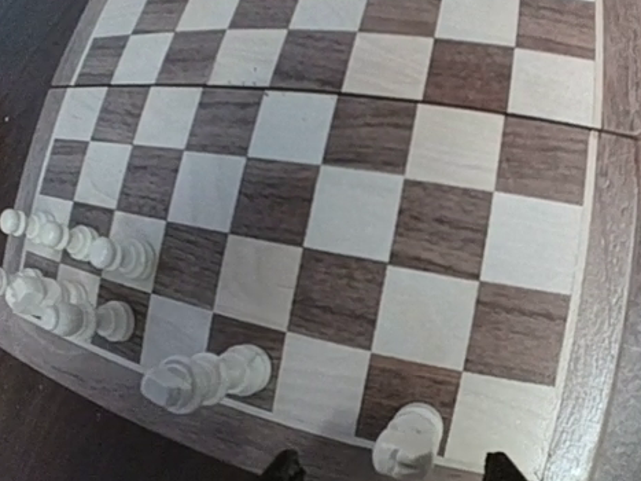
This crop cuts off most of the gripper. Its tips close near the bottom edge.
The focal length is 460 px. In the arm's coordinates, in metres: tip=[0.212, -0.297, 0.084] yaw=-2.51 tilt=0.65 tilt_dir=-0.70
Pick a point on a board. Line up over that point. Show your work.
Board: at (349, 180)
Spot straight below the gripper: (404, 458)
Error right in the picture: about -0.024 m
Error up in the picture: about 0.084 m
Picture right, in the arm's axes = (cos(yaw), sin(yaw)) = (cos(-2.51), sin(-2.51)) = (-0.807, -0.590)
Picture up, in the arm's axes = (-sin(yaw), cos(yaw)) = (0.590, -0.807)
Move = error right * picture right + error up * picture up = -0.024 * (-0.807, -0.590) + 0.084 * (0.590, -0.807) = (0.069, -0.054) m
New position = tip + move = (0.212, -0.297) + (0.069, -0.054) = (0.281, -0.351) m
Length of the move = sqrt(0.069^2 + (-0.054)^2) = 0.088 m
Already lined up (within 0.02 m)? 0.088 >= 0.02, so no
